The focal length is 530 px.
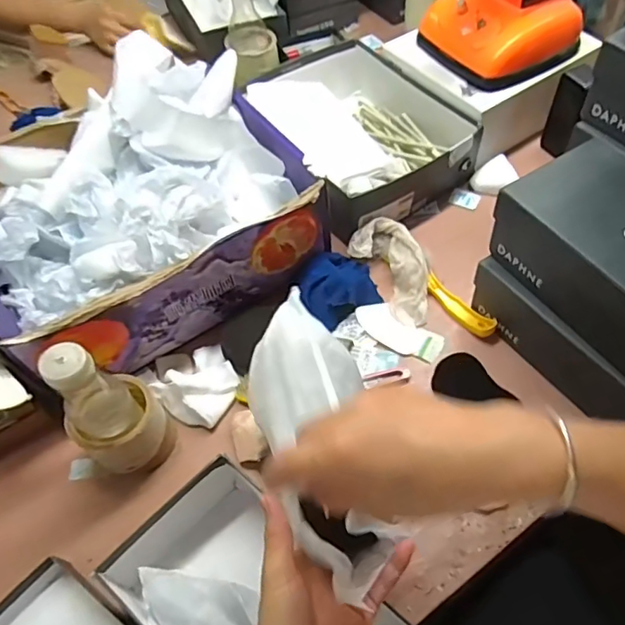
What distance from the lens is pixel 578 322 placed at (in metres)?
0.564

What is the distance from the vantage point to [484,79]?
82.6 centimetres

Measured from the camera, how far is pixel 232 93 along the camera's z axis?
76.9cm

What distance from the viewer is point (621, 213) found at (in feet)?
1.811

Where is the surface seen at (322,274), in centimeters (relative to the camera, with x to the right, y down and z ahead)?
(1.9, -4.4, 72.0)

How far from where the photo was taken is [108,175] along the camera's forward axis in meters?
0.764

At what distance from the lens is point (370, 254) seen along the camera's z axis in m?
0.758

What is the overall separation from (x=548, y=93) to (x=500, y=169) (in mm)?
138

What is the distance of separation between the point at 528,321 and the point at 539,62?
453mm

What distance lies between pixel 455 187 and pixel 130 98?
46.9cm

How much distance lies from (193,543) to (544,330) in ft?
1.522

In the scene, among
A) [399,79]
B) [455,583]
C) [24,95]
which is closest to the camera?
[455,583]

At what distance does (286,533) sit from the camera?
0.356m

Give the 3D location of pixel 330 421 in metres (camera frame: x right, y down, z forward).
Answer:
(0.010, 0.054, 0.255)

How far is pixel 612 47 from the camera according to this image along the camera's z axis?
0.583 metres

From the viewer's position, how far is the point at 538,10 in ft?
2.600

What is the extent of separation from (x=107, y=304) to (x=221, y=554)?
11.91 inches

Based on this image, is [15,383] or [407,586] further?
[15,383]

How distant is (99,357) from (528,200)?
517 mm

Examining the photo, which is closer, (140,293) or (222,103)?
(140,293)

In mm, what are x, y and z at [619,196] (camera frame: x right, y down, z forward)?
(342, -126, 571)

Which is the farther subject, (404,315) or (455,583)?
(404,315)

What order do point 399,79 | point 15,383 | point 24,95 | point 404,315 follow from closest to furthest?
1. point 15,383
2. point 404,315
3. point 399,79
4. point 24,95
